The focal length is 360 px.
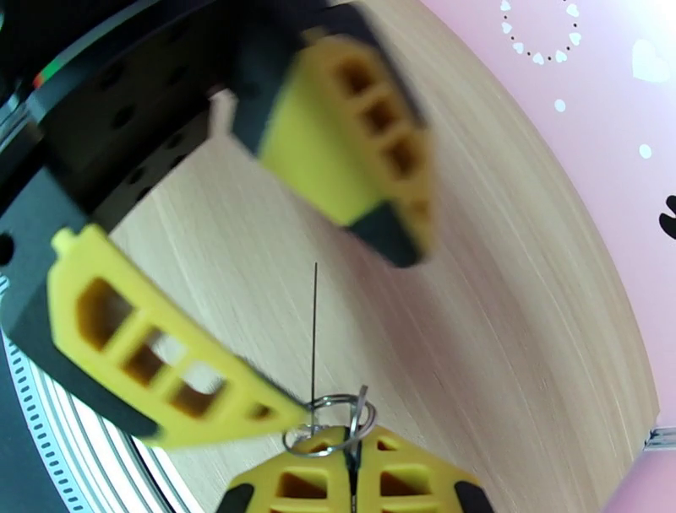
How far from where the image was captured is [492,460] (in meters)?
0.339

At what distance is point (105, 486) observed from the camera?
0.752 ft

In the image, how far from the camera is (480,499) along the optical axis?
5.5cm

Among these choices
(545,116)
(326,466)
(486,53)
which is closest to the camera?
(326,466)

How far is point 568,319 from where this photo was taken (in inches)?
16.79

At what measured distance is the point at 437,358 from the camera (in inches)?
14.19

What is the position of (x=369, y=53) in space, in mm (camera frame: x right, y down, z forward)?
(5, -49, 70)

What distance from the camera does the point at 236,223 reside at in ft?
1.147

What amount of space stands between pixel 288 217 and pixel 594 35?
54.6 cm

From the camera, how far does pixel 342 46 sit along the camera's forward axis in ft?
0.215

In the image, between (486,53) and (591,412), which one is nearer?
(591,412)

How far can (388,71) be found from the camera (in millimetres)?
74

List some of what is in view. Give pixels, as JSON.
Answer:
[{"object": "keyring", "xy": [335, 417]}]

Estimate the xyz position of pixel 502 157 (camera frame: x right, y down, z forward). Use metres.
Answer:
(0.230, -0.163, 0.480)

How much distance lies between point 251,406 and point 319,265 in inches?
11.74

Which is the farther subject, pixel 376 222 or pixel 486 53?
pixel 486 53

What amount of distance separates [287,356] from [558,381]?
352 millimetres

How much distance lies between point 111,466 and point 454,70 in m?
0.737
